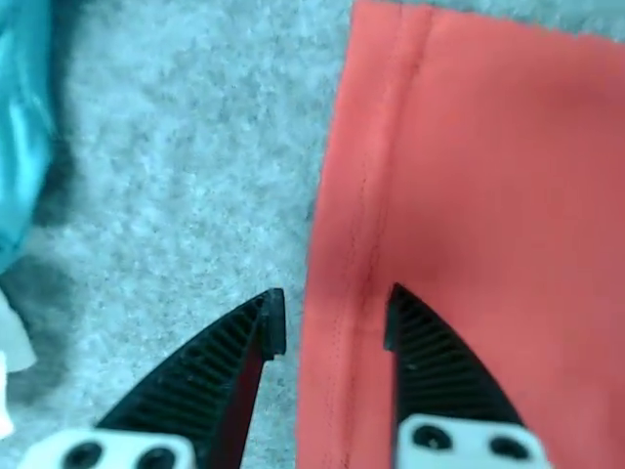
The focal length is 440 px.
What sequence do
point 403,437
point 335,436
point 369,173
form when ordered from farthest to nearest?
point 335,436 → point 369,173 → point 403,437

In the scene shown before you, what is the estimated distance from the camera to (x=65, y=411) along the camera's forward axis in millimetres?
159

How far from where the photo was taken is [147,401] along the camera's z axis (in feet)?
0.28

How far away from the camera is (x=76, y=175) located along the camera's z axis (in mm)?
124

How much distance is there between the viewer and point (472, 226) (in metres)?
0.13

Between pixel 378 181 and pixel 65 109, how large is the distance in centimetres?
8.5

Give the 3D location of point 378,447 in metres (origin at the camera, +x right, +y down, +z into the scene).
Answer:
(0.027, 0.076, 0.155)

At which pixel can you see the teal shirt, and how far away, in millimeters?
[20,117], 107 millimeters

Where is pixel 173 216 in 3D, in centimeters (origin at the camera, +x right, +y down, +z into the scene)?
(-3.7, -0.4, 12.9)

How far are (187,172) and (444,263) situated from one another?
79 mm

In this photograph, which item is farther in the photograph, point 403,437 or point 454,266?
point 454,266

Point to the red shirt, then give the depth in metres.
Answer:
(469, 195), 0.123 metres

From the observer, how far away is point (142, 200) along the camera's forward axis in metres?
0.13

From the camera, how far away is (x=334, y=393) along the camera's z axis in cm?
14.6

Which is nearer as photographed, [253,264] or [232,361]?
[232,361]

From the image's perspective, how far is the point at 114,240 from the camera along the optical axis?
13.2cm

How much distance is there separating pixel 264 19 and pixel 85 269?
8.9 cm

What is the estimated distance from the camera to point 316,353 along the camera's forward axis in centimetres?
14.1

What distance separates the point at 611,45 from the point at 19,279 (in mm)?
179
